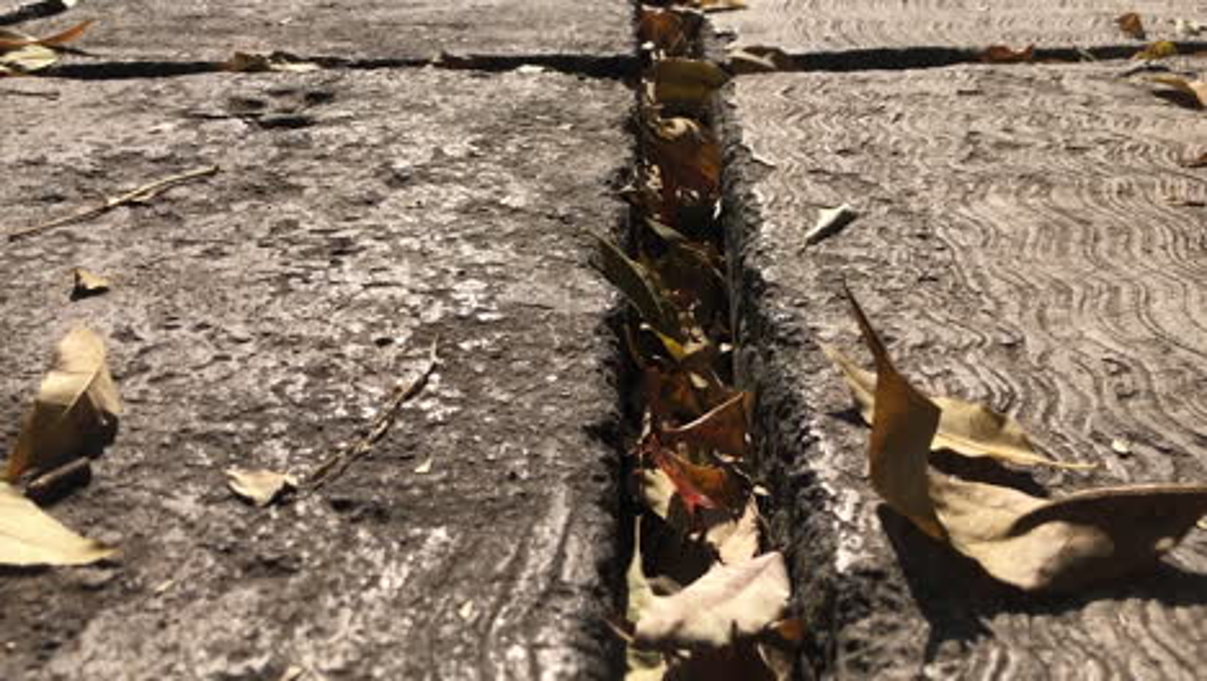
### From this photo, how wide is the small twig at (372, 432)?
approx. 0.3 cm

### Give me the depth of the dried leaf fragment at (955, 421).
approx. 41.6 cm

